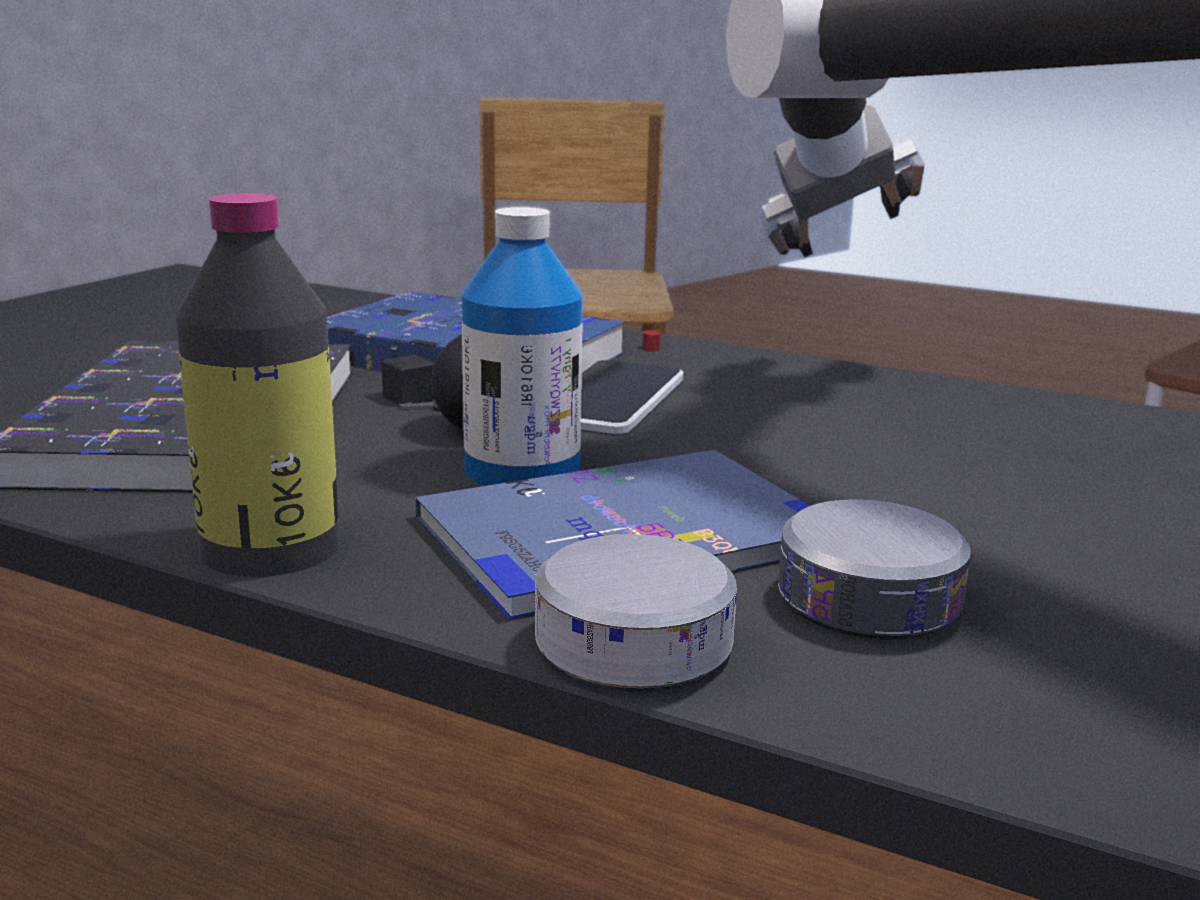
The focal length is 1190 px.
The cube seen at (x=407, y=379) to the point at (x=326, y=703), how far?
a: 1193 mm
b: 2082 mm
a

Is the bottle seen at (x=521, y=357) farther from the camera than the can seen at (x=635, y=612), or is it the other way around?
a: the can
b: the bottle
b

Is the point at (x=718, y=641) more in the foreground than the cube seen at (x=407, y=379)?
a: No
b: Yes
b

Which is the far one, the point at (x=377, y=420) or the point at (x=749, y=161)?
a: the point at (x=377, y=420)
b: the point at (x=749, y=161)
b

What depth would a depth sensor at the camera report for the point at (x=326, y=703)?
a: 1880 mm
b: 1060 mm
a

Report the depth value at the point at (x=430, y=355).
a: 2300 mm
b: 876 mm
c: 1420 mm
b

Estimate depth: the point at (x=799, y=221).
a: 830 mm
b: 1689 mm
a

